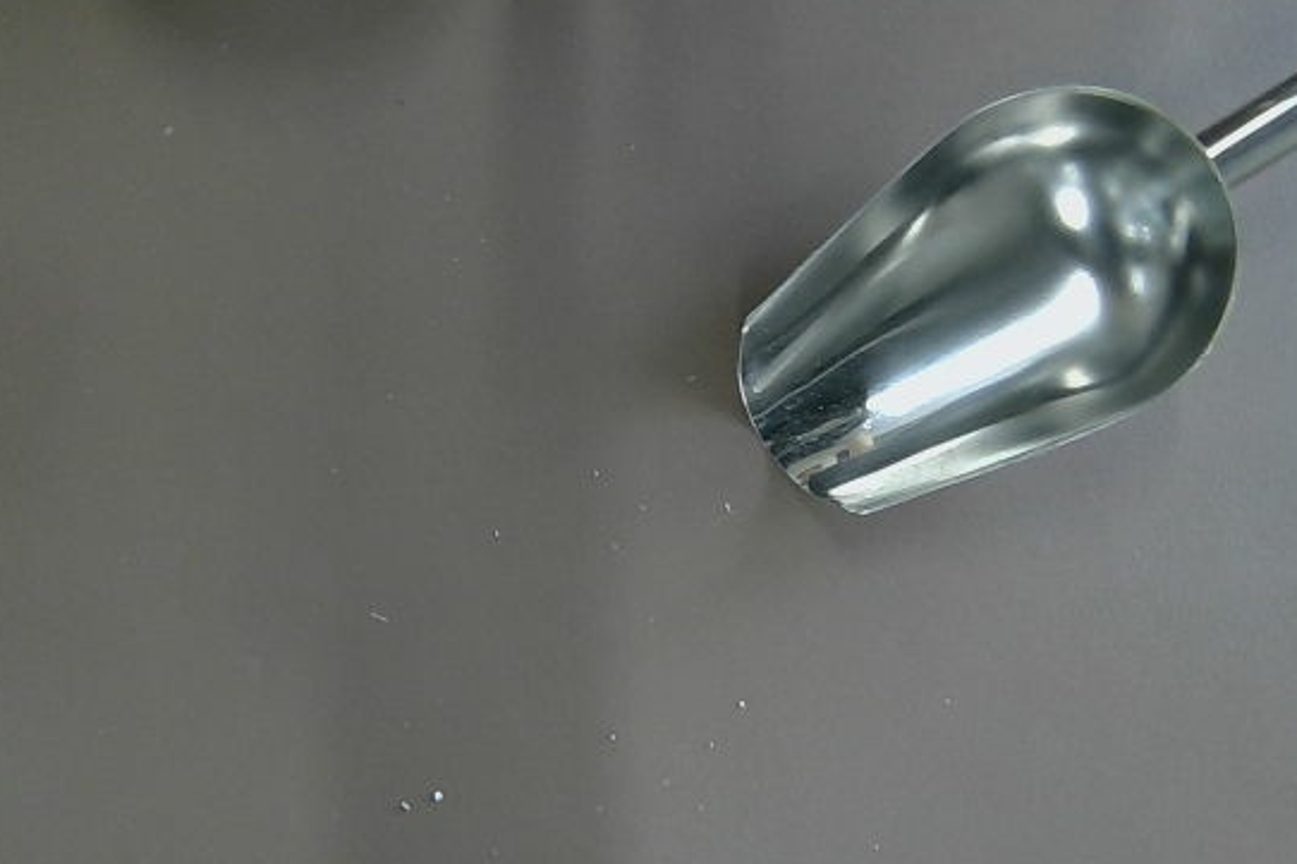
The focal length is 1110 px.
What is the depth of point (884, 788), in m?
0.352
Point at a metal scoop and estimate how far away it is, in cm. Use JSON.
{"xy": [1032, 283], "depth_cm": 32.7}
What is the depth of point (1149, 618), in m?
0.350
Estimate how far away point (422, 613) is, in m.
0.359
